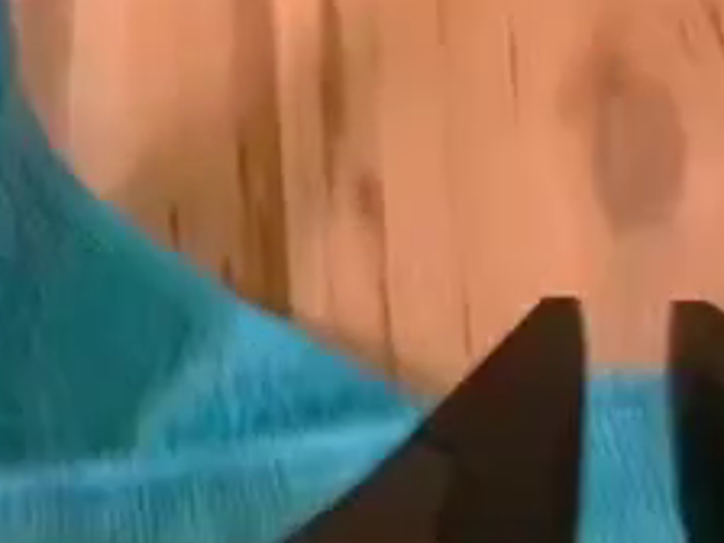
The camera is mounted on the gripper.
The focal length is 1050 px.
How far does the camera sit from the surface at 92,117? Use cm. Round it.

22 centimeters

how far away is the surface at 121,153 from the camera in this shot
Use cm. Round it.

21 centimeters

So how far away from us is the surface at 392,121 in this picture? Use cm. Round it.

20 centimeters

